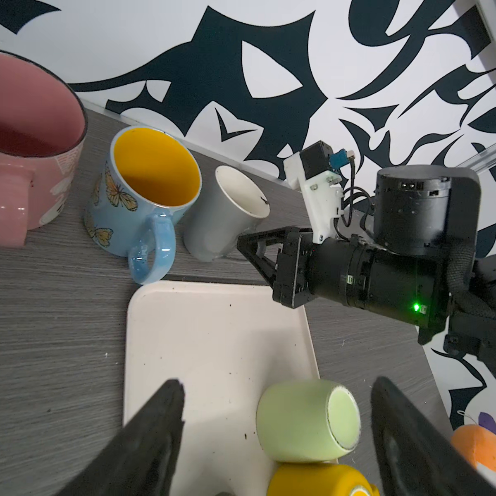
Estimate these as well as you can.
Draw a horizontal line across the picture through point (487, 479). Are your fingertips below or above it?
Above.

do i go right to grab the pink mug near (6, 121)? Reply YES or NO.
NO.

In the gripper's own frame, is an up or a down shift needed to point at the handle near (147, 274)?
down

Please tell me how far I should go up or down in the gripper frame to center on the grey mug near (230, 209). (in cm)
2.3 down

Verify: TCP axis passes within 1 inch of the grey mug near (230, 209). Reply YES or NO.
NO.

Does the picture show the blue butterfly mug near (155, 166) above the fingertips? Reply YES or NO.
YES.

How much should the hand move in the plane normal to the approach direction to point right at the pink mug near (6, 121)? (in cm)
22.2 to the left, then 6.5 up

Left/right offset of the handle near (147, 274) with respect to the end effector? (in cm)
12.0 to the left

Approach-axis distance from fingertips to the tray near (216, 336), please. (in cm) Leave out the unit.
19.7

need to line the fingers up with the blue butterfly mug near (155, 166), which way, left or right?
left

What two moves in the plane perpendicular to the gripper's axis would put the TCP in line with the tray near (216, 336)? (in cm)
7.0 to the left, then 17.2 down

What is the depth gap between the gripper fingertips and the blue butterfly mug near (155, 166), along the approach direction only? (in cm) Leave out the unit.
23.1

